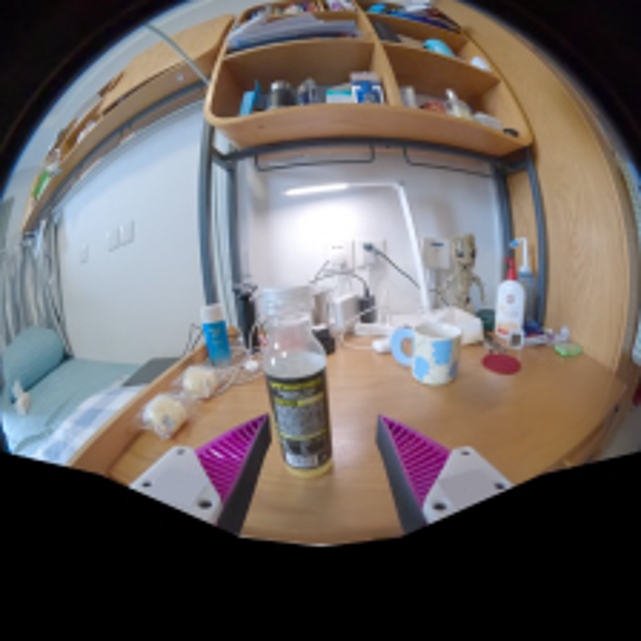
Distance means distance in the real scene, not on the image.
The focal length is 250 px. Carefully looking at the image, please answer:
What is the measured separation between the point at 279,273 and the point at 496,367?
0.61 meters

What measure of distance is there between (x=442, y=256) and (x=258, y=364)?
552 mm

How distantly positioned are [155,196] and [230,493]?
94.3 centimetres

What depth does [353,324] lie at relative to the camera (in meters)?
0.64

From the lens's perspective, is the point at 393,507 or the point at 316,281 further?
the point at 316,281

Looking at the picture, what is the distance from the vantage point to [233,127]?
1.297ft

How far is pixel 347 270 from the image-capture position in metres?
0.70

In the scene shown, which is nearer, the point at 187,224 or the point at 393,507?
the point at 393,507

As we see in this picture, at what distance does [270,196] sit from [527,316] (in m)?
0.82

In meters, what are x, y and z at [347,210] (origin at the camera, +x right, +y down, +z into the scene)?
(0.072, -0.308, 0.661)

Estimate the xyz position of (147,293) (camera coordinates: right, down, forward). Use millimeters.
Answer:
(-630, -93, 736)

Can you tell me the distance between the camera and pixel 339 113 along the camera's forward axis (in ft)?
1.26

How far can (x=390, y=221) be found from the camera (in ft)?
2.17

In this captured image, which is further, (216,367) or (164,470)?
(216,367)

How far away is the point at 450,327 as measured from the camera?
0.39m

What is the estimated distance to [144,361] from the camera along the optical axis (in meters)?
0.80

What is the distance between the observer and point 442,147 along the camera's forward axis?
482 mm

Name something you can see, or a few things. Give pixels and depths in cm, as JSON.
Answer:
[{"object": "lidded jar", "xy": [299, 404], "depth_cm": 18.3}, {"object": "wooden tabletop", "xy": [459, 402], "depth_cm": 30.6}]
